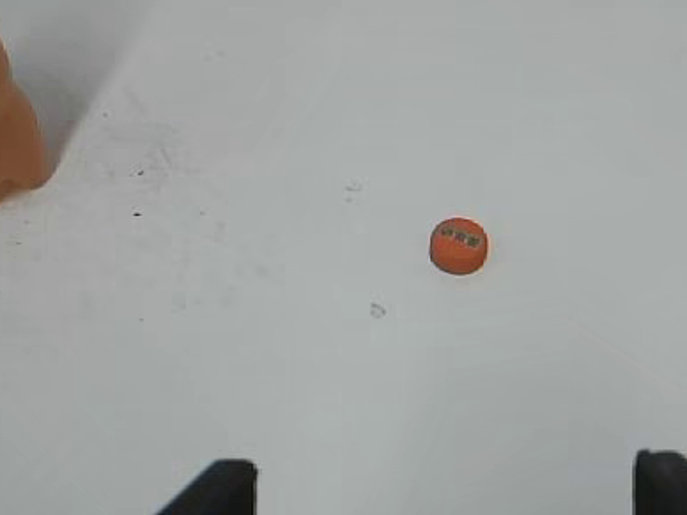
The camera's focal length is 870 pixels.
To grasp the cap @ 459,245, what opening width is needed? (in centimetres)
about 2.9 cm
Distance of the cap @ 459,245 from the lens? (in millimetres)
about 423 mm
